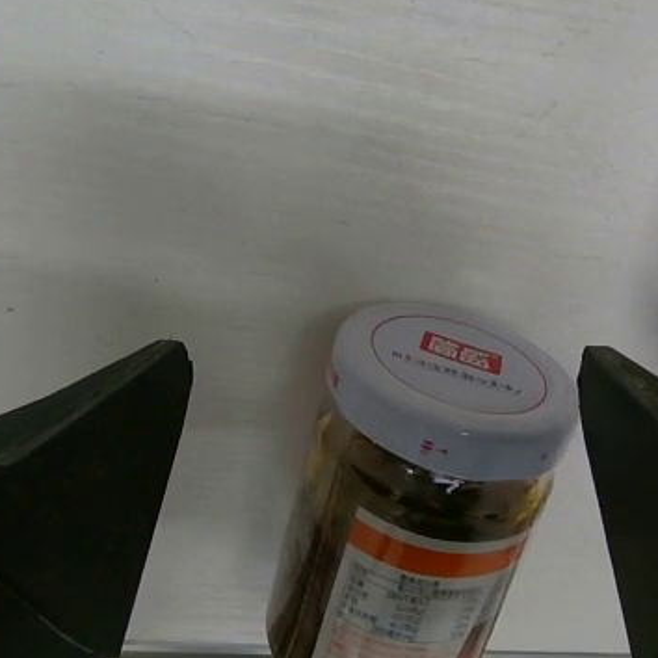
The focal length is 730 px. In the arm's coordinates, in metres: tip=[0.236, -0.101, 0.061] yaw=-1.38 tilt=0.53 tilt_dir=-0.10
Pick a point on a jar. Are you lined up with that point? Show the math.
Jar: pixel (447, 421)
Going straight down, the gripper lands at: (375, 342)
Gap right in the picture ≈ 0.012 m
Gap up in the picture ≈ -0.008 m
Picture right, in the arm's axes = (cos(yaw), sin(yaw)) = (cos(-1.38), sin(-1.38)) = (0.190, -0.982)
Picture up, in the arm's axes = (-sin(yaw), cos(yaw)) = (0.982, 0.190)
Move = gap right × picture right + gap up × picture up = 0.012 × (0.190, -0.982) + (-0.008) × (0.982, 0.190) = (-0.006, -0.013) m
Target = tip + move = (0.236, -0.101) + (-0.006, -0.013) = (0.230, -0.114) m
Length of the move = √((-0.006)² + (-0.013)²) = 0.014 m
Lined up (within 0.02 m)? 0.014 < 0.02, so yes
